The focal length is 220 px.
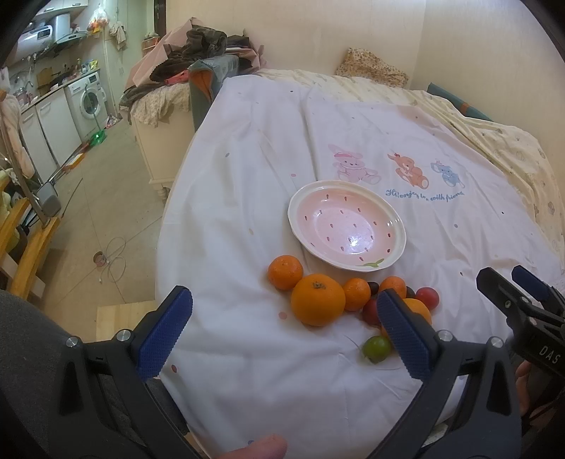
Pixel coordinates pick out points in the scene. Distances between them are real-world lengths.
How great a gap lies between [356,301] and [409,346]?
0.180 metres

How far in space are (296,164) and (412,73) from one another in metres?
1.919

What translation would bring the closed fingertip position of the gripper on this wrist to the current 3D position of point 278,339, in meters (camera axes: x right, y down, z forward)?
(-0.005, 0.086, 0.082)

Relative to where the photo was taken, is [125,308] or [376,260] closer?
[376,260]

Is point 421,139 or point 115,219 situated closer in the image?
point 421,139

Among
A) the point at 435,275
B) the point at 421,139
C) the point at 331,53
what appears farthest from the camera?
the point at 331,53

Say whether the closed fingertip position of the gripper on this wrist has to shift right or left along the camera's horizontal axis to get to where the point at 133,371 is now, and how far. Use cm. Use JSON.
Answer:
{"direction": "left", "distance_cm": 4.7}

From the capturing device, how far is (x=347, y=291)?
0.245 m

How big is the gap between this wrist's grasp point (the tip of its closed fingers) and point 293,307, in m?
0.112

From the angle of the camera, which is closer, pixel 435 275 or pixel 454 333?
pixel 454 333

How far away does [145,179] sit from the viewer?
113.5cm

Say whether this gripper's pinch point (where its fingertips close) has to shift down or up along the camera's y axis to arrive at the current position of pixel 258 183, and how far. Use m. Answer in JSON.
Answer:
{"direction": "up", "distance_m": 0.112}

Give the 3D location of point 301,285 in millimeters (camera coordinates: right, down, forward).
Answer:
(19, 63, 230)

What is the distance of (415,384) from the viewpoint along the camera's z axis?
6.75 inches

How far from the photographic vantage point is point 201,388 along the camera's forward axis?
170 mm

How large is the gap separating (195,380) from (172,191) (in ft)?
1.082

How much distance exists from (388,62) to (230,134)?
5.755ft

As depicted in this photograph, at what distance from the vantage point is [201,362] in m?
0.188

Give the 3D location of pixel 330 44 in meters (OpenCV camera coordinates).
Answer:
(0.357, -1.400, 1.205)

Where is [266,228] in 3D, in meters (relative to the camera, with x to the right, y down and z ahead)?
(-0.025, 0.002, 0.318)

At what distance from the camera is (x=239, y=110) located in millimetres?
493

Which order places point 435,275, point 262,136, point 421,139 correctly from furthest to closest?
point 421,139
point 262,136
point 435,275

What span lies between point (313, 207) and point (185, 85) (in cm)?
66.8

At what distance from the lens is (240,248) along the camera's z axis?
282mm

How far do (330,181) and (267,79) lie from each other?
0.670 m

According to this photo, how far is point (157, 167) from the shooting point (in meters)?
0.880

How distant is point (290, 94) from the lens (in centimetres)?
71.6
